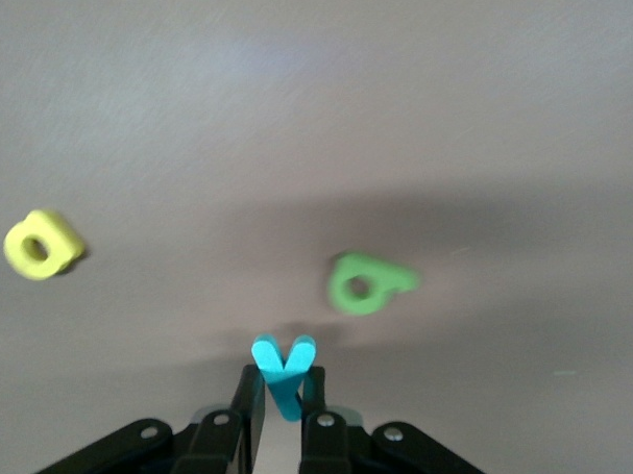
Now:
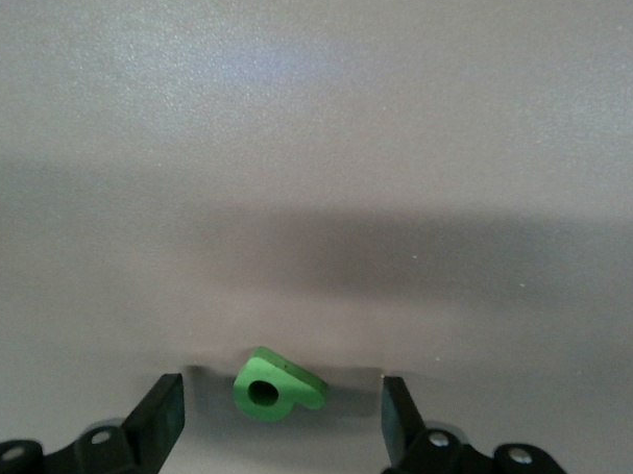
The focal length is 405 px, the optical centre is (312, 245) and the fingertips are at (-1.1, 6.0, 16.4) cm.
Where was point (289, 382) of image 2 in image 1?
[383, 272]
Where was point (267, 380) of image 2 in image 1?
[362, 273]
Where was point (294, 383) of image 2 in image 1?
[387, 272]
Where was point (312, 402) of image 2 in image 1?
[408, 283]
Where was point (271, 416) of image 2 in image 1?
[374, 305]
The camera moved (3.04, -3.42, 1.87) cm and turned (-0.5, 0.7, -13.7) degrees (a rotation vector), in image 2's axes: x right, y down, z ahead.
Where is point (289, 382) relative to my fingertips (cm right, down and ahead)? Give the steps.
Same point in image 1: (383, 272)
Lens distortion: small
Corrected for the turn = (383, 272) rotated by (0.5, -0.7, 13.7) degrees = (370, 284)
Shift in y = 284 − 382 = -98 px
Pixels from centre = 284 − 245 = 39 px
Depth = (focal length × move down − pixels from centre × move ahead) ÷ shift = (405 × (-3.42) − 39 × 1.87) ÷ (-98) = (-1385.1 − 72.93) ÷ (-98) = -1458.03 ÷ (-98) = 14.9 cm
Right of the camera = (x − centre x) × depth ÷ focal length = (289 − 312) × 14.9 ÷ 405 = -0.8 cm
Down from the camera = (y − centre y) × depth ÷ focal length = (382 − 245) × 14.9 ÷ 405 = 5.0 cm
From the fingertips = (right, down, depth) − fingertips = (-0.8, 5.0, 14.9) − (-1.1, 6.0, 16.4) = (0.3, -1.0, -1.5) cm
Between the fingers? maybe
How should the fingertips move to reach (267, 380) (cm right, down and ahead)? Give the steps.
Same point in image 1: (362, 273)
Lens distortion: small
Corrected for the turn = (362, 273) rotated by (0.5, -0.7, 13.7) degrees = (349, 280)
Shift in y = 280 − 380 = -100 px
Pixels from centre = 280 − 245 = 35 px
Depth = (focal length × move down − pixels from centre × move ahead) ÷ shift = (405 × (-3.42) − 35 × 1.87) ÷ (-100) = (-1385.1 − 65.45) ÷ (-100) = -1450.55 ÷ (-100) = 14.5 cm
Right of the camera = (x − centre x) × depth ÷ focal length = (267 − 312) × 14.5 ÷ 405 = -1.6 cm
Down from the camera = (y − centre y) × depth ÷ focal length = (380 − 245) × 14.5 ÷ 405 = 4.8 cm
From the fingertips = (right, down, depth) − fingertips = (-1.6, 4.8, 14.5) − (-1.1, 6.0, 16.4) = (-0.5, -1.2, -1.9) cm
Between the fingers? maybe
